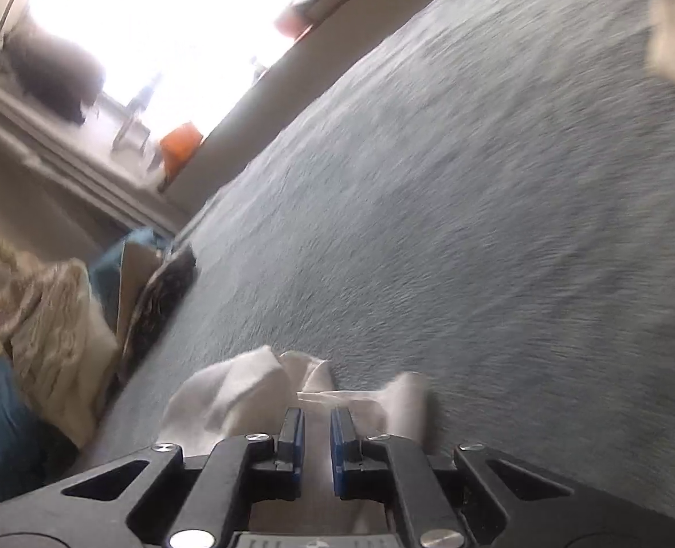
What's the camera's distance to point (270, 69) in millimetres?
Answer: 1477 millimetres.
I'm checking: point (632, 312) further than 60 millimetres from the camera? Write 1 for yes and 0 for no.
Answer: 1
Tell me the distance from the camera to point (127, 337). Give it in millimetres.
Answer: 604 millimetres.
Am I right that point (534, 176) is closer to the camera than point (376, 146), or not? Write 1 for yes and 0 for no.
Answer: 1
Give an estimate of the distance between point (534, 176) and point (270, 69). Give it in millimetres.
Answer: 1523 millimetres.
